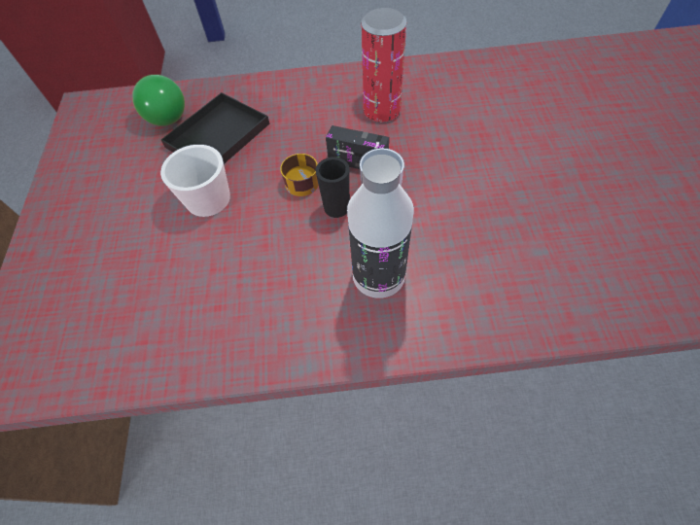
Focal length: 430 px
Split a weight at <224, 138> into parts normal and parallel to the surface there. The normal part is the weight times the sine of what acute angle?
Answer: Roughly 90 degrees.
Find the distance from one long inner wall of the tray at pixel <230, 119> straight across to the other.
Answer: Roughly 0.088 metres.
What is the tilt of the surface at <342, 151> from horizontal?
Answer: Roughly 90 degrees.
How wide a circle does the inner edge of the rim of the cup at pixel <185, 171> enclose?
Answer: Roughly 0.062 metres.
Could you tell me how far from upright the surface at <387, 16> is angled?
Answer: Roughly 90 degrees.
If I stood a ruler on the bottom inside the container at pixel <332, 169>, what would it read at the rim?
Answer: Roughly 0.063 metres.
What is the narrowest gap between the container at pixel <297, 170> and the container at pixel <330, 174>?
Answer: Roughly 0.021 metres.
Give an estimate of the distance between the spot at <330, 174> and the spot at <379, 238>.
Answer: Roughly 0.164 metres.
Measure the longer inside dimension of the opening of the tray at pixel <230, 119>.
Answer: Roughly 0.114 metres.
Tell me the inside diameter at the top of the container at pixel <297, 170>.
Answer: Roughly 0.043 metres.
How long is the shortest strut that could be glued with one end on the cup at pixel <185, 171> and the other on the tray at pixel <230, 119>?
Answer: Roughly 0.009 metres.
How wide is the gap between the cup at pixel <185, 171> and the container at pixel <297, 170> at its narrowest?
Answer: Roughly 0.066 metres.
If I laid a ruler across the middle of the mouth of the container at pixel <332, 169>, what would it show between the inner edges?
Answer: Roughly 0.030 metres.
